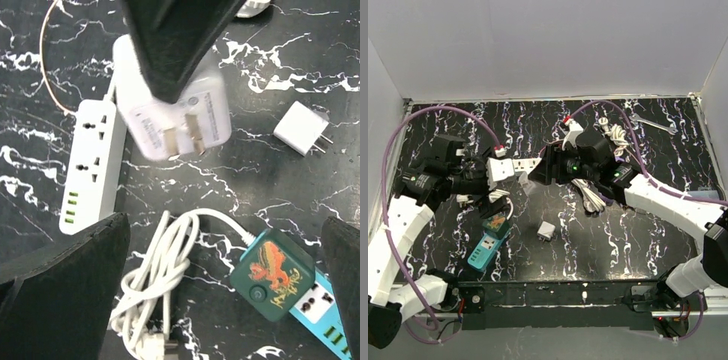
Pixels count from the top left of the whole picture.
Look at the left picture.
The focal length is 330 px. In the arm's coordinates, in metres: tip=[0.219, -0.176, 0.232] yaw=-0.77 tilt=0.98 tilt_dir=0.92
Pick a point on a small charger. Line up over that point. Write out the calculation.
Small charger: pixel (302, 127)
Going straight down, the gripper lands at: (259, 216)
Gap right in the image ~ 0.047 m
Gap up in the image ~ 0.093 m
Image right, in the arm's axes = (cos(yaw), sin(yaw)) = (cos(-0.77), sin(-0.77)) = (0.718, -0.696)
Image up, in the arm's axes = (-sin(yaw), cos(yaw)) = (0.696, 0.718)
Move = gap right * image right + gap up * image up = 0.047 * (0.718, -0.696) + 0.093 * (0.696, 0.718) = (0.098, 0.034) m
Goal = tip + move = (0.219, -0.176) + (0.098, 0.034) = (0.317, -0.142) m
Distance to move = sqrt(0.098**2 + 0.034**2) = 0.104 m
Already lined up (within 0.02 m)? 0.104 >= 0.02, so no
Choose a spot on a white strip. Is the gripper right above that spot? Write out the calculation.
White strip: pixel (91, 168)
Going straight down, the gripper lands at: (259, 216)
Gap right in the image ~ -0.189 m
Gap up in the image ~ 0.053 m
Image right, in the arm's axes = (cos(yaw), sin(yaw)) = (cos(-0.77), sin(-0.77)) = (0.718, -0.696)
Image up, in the arm's axes = (-sin(yaw), cos(yaw)) = (0.696, 0.718)
Move = gap right * image right + gap up * image up = -0.189 * (0.718, -0.696) + 0.053 * (0.696, 0.718) = (-0.099, 0.170) m
Goal = tip + move = (0.219, -0.176) + (-0.099, 0.170) = (0.120, -0.006) m
Distance to move = sqrt((-0.099)**2 + 0.170**2) = 0.197 m
Lined up (within 0.02 m)? 0.197 >= 0.02, so no
